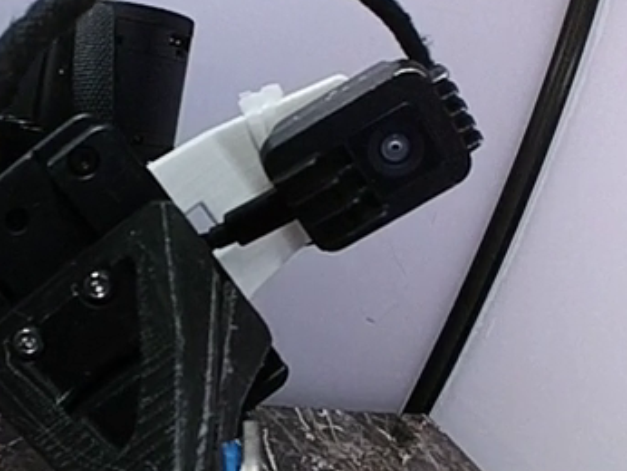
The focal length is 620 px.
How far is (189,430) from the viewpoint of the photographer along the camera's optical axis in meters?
0.094

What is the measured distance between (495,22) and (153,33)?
654mm

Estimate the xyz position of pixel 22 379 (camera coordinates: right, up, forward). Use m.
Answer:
(-0.060, -0.030, 0.117)

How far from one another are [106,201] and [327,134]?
5.6 cm

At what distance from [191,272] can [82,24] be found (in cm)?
12.9

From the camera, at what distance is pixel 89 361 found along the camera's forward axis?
132 mm

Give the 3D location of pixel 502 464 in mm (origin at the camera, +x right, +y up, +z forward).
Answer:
(263, -303, 778)

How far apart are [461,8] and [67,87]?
63.4cm

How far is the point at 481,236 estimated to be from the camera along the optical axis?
883 millimetres

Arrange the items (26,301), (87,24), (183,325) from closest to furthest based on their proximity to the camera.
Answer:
(183,325), (26,301), (87,24)

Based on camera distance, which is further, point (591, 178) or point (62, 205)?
point (591, 178)

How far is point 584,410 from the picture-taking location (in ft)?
2.289

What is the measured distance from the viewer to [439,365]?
0.905 metres

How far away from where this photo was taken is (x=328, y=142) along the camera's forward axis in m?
0.154

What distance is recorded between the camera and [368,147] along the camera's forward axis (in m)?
0.156

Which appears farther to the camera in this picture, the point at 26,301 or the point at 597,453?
the point at 597,453

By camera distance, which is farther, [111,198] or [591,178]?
[591,178]

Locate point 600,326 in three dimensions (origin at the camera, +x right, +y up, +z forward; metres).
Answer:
(0.357, -0.107, 0.709)

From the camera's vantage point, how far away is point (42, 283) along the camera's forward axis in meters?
0.144

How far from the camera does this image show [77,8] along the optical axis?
0.094m

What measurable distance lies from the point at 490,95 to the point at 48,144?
0.742 m

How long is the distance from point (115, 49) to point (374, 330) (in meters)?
0.687

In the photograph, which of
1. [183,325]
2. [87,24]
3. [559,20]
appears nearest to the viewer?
[183,325]
